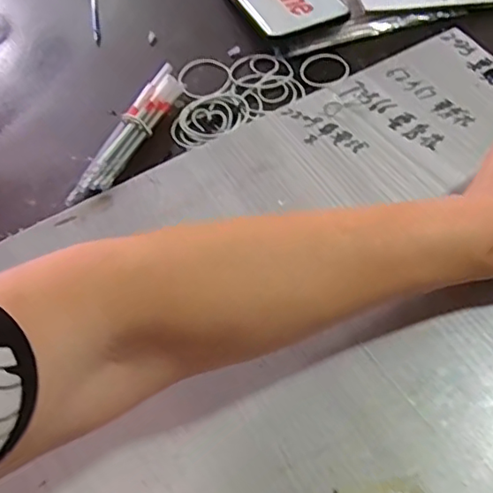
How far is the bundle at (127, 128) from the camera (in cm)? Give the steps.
Edges: (173, 72), (67, 207)
True span ≈ 13.5 cm
Apparent span = √((173 − 67)² + (207 − 72)²) = 172 px
Focal length ≈ 570 px
Distance from the camera = focal length × true span ÷ apparent span = 570 × 13.5 ÷ 172 = 44.7 cm
